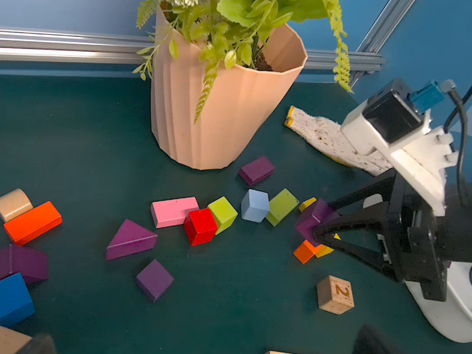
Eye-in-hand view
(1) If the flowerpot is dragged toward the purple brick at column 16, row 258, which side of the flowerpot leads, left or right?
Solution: left
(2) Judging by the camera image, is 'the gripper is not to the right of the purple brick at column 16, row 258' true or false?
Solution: false
